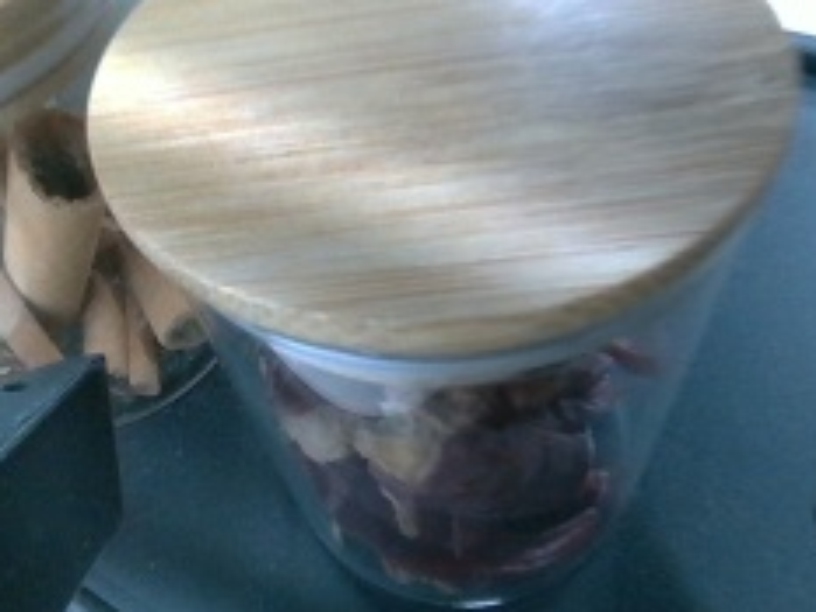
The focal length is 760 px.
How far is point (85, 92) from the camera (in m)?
0.104
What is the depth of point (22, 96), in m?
0.096
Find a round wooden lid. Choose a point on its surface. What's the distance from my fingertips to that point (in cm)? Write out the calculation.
Where the fingertips would meet: pixel (458, 379), depth ≈ 11.2 cm
Round wooden lid: pixel (443, 113), depth ≈ 7.1 cm
Forward = object depth - fingertip depth = 7.1 - 11.2 = -4.1 cm
Right of the fingertips ≈ -0.5 cm
Down from the fingertips ≈ -2.7 cm
Total distance = √(forward² + right² + down²) = √((-4.1)² + (-0.5)² + (-2.7)²) = 4.9 cm
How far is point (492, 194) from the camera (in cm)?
6.5
